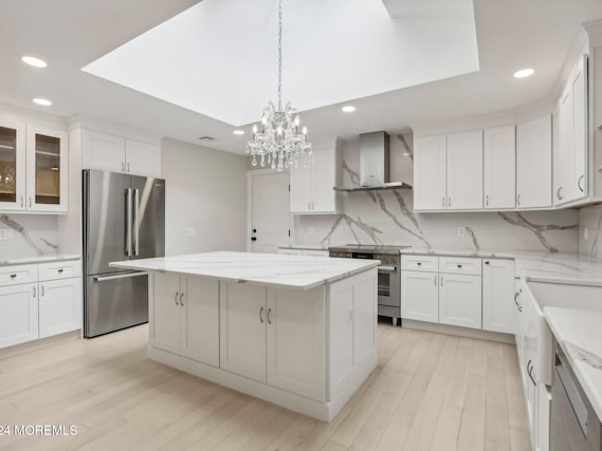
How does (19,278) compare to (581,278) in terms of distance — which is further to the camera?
(19,278)

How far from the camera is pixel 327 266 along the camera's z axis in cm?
238

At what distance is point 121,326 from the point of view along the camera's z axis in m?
3.82

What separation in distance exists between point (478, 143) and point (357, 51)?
5.67 ft

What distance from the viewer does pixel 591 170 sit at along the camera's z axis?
192 cm

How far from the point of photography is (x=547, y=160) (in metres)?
3.15

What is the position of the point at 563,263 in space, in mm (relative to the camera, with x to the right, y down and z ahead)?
(2055, 298, 2437)

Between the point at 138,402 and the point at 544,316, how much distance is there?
2.46 m

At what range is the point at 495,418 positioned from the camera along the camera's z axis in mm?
1976

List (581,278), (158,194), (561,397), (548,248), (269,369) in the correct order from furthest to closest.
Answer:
(158,194) > (548,248) > (269,369) > (581,278) > (561,397)

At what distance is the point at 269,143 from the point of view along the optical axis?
106 inches

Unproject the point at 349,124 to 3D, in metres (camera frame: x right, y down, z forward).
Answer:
(0.61, -1.26, 3.93)

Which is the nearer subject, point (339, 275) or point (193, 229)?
point (339, 275)

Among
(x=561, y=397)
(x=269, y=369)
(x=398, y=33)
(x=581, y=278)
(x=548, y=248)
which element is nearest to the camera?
(x=561, y=397)

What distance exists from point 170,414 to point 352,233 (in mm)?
3280

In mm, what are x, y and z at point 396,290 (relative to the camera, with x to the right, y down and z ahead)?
(1134, 779, 3755)

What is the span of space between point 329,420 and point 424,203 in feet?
9.10

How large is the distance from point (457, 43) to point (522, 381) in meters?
2.69

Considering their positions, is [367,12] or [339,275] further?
[367,12]

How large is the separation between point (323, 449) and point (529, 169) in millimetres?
3294

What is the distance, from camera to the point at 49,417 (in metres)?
2.08

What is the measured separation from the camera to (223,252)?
354 centimetres

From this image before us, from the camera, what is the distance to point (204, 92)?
363 centimetres
